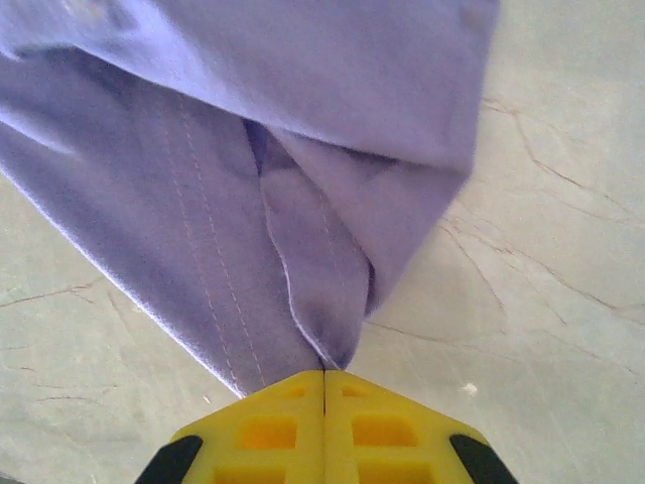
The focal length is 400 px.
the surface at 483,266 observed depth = 114 mm
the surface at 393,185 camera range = 114 mm
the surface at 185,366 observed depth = 132 mm
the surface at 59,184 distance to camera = 123 mm
